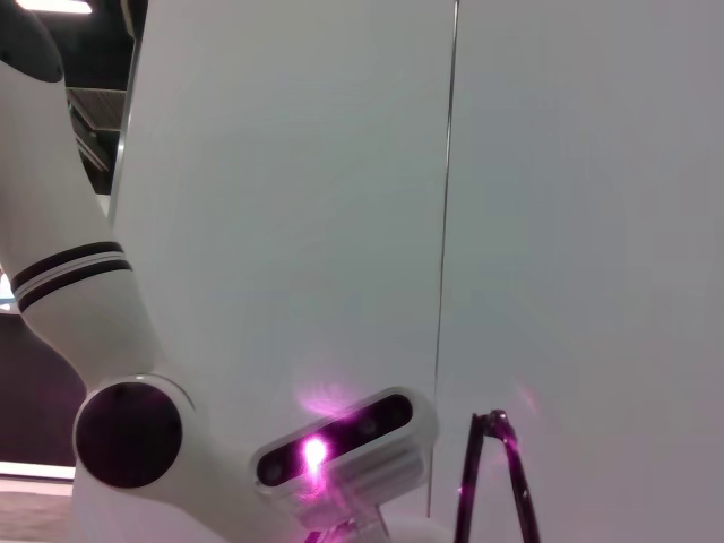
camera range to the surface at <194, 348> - 30.5 inches
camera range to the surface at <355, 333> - 30.1 inches
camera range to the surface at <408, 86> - 32.4 inches
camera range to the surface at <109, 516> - 29.0 inches
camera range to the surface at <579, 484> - 28.7 inches
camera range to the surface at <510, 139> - 31.4 inches
